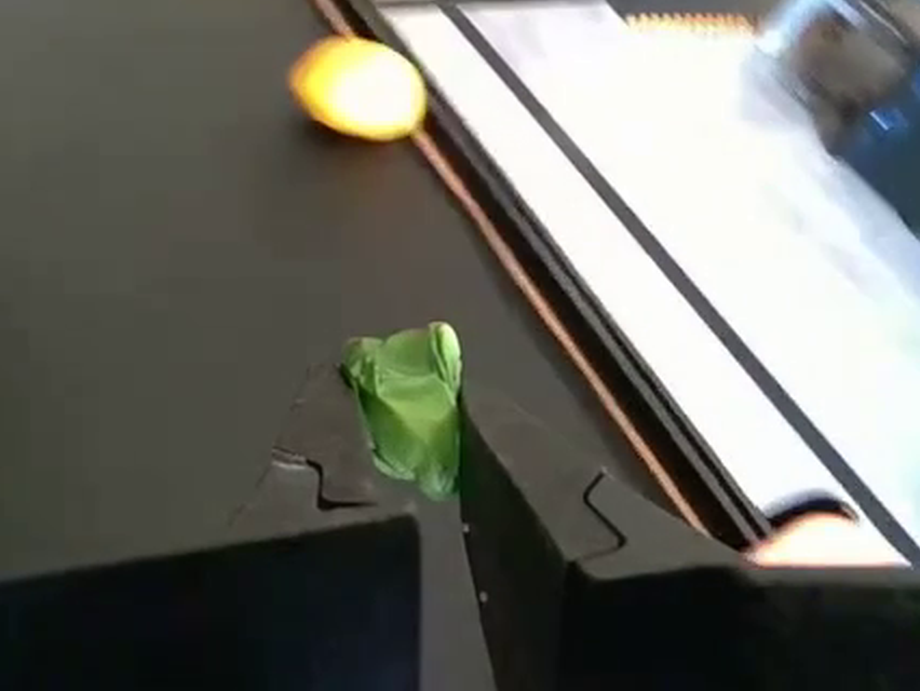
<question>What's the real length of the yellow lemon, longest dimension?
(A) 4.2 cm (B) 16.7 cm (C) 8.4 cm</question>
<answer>C</answer>
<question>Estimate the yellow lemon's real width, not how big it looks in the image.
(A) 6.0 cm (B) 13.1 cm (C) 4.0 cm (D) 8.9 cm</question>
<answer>A</answer>
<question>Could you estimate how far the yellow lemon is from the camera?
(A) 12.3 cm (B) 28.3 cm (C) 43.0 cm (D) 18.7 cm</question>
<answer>C</answer>
